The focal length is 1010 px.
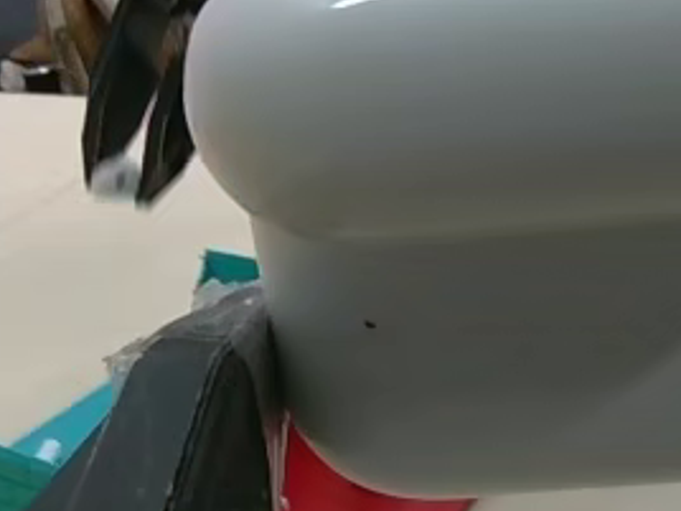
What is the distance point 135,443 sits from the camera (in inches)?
2.79

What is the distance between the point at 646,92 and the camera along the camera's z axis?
0.069 metres

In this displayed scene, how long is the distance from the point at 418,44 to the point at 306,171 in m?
0.013

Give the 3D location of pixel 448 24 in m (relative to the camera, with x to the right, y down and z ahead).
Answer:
(0.008, -0.017, 0.072)

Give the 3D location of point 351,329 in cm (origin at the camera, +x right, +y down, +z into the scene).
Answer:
(0.1, 0.6, 8.8)

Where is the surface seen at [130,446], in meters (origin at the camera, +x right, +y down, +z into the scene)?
(-0.014, 0.013, 0.071)

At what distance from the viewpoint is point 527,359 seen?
0.282ft

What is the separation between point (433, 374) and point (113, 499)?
3.2 centimetres

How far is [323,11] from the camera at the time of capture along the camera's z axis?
0.074 metres

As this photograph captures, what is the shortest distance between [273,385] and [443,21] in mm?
39

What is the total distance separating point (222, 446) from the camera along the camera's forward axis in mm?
75

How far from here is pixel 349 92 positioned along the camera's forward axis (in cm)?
7.3

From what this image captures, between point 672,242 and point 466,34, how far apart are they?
0.024 m

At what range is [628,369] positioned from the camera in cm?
8.4

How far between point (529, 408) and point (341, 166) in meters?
0.029

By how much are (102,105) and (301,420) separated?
0.272 metres

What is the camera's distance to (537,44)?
0.230ft

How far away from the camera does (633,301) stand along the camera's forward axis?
82mm
